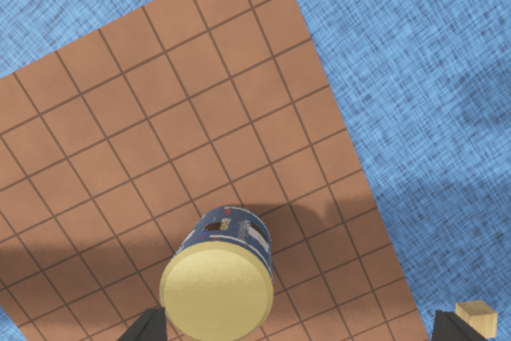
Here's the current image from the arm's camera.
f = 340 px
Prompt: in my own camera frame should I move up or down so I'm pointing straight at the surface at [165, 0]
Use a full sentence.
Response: In the gripper's camera frame, the direction toward the surface at [165, 0] is up.

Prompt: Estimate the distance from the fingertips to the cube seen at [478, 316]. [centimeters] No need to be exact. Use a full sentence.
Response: The gap between the jaw tips and the cube seen at [478, 316] is about 27 centimeters.

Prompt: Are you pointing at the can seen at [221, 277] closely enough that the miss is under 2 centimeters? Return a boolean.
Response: False

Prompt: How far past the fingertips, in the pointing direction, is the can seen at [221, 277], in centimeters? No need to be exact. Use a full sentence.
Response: Projected onto the approach axis, the distance from the fingertips to the can seen at [221, 277] comes to 8 centimeters.

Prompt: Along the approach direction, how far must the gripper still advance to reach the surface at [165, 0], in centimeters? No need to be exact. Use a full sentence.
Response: Depth-wise, along the approach, the surface at [165, 0] lies in front of the fingers by 19 centimeters.

